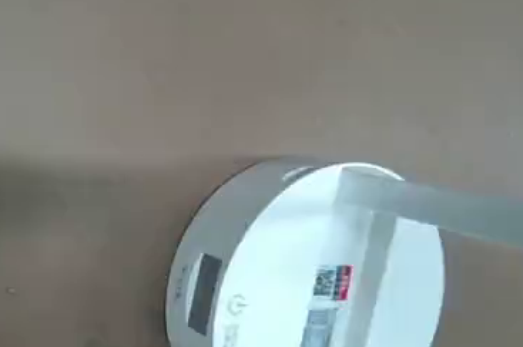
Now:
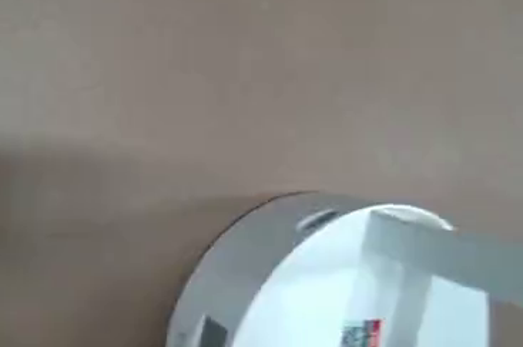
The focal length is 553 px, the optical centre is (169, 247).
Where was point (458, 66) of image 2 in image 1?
[423, 52]
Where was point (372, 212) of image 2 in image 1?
[344, 168]
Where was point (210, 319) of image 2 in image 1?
[206, 255]
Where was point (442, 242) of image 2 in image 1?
[397, 188]
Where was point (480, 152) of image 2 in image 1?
[443, 129]
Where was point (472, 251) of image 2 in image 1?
[419, 193]
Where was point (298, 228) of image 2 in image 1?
[282, 180]
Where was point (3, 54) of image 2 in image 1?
[39, 29]
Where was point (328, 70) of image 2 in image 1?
[309, 52]
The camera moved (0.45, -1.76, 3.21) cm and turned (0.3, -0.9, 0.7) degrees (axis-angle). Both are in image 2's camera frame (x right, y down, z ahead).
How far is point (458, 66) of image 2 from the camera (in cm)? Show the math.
In image 1: (423, 52)
Lens distortion: small
With the camera's turn undone = (423, 52) rotated by (-0.3, 0.9, -0.7) degrees = (431, 51)
Disparity in x = 431 - 458 = -27 px
Pixels from centre = 431 - 169 = 262 px
Depth = (focal length * move right - pixels from centre * move ahead) / disparity = (553 * 0.45 - 262 * 3.21) / (-27) = (248.85 - 841.02) / (-27) = -592.17 / (-27) = 21.9 cm
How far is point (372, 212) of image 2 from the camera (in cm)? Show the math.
In image 1: (344, 168)
Lens distortion: small
With the camera's turn undone = (344, 168) rotated by (-0.3, 0.9, -0.7) degrees = (353, 168)
Disparity in y = 168 - 212 = -44 px
Pixels from centre = 168 - 247 = -79 px
Depth = (focal length * move down - pixels from centre * move ahead) / disparity = (553 * (-1.76) - (-79) * 3.21) / (-44) = (-973.28 - (-253.59)) / (-44) = -719.69 / (-44) = 16.4 cm
